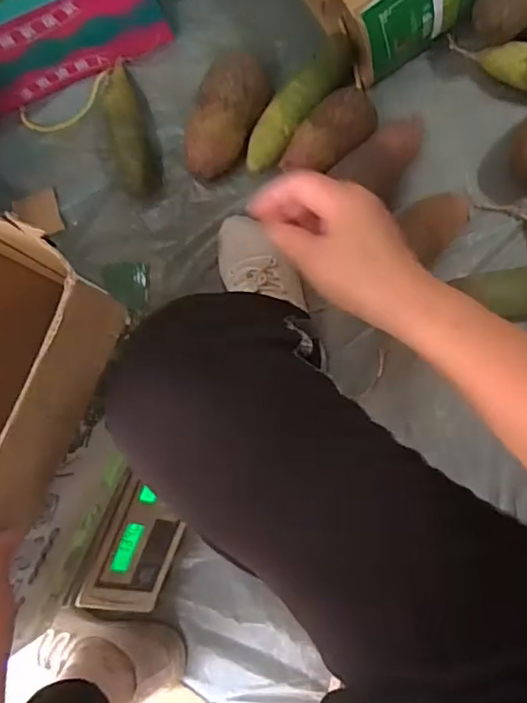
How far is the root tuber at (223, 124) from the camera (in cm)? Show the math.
Opposite edges: (255, 54), (195, 178)
True size ~ 18.2 cm
Size in the image = sqrt((255 - 195)**2 + (178 - 54)**2) = 138 px
Focal length ~ 550 px
Distance = focal length * true size / size in the image = 550 * 18.2 / 138 = 72.5 cm
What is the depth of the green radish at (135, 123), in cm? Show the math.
Opposite edges: (114, 65), (146, 201)
True size ~ 19.0 cm
Size in the image = sqrt((146 - 114)**2 + (201 - 65)**2) = 140 px
Distance = focal length * true size / size in the image = 550 * 19.0 / 140 = 74.6 cm
